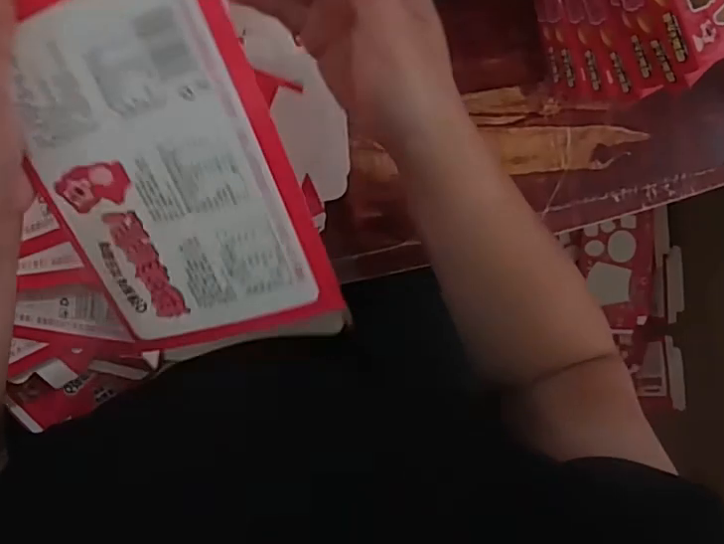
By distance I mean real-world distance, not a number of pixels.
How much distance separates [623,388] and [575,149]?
23.1 centimetres

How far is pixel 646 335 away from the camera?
1082mm

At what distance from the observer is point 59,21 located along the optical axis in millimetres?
220

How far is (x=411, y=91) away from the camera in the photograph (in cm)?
27.4

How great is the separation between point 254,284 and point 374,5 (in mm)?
149

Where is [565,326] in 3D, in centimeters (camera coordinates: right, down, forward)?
(12.7, 3.5, 36.0)

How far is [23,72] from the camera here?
0.756 ft

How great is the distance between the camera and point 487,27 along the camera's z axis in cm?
47.6

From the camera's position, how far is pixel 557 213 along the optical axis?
1.681ft

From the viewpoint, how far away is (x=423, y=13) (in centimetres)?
26.4

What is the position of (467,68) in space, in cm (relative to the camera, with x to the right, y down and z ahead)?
(9.3, -15.9, 47.5)

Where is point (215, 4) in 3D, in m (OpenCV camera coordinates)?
(-0.058, -0.111, 0.231)

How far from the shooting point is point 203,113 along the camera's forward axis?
0.253m

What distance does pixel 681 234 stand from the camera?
0.963 meters
